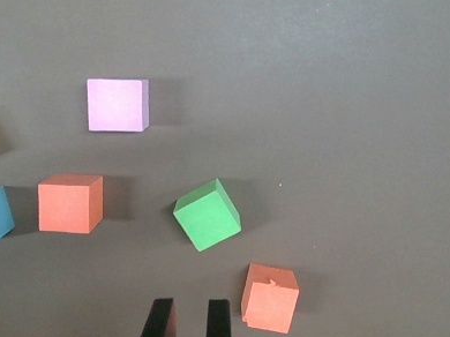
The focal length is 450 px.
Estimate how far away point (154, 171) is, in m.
0.587
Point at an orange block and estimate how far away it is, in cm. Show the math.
Position in the image: (70, 197)
Opposite edges: (39, 204), (102, 204)
Size in the image = 102 - 39 = 63 px
Real size ≈ 7.4 cm
Distance = focal length * real size / size in the image = 450 * 7.4 / 63 = 52.9 cm
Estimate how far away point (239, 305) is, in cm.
62.3
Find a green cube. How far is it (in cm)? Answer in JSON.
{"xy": [207, 214], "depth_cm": 53.6}
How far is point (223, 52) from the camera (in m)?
0.557
